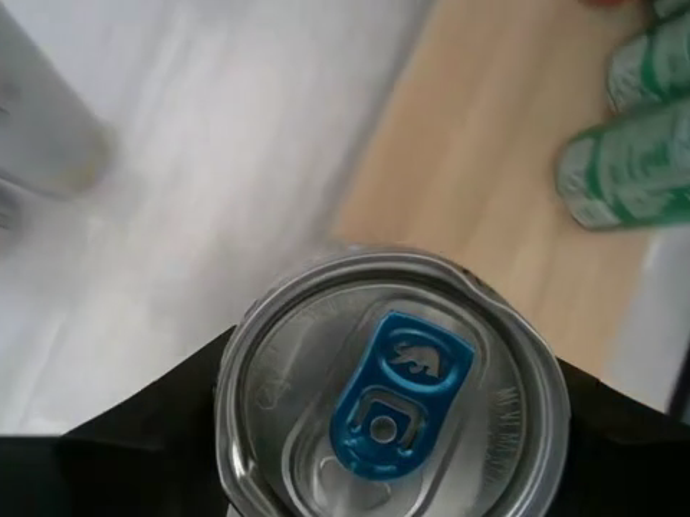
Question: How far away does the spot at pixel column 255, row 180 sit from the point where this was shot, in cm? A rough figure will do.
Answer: 28 cm

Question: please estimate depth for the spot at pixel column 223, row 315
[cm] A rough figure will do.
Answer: 28 cm

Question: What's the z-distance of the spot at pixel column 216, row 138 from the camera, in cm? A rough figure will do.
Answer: 27 cm

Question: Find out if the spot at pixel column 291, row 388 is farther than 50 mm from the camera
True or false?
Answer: true

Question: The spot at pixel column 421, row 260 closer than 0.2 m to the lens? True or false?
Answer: true

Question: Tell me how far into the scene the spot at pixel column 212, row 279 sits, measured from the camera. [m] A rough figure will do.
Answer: 0.27 m

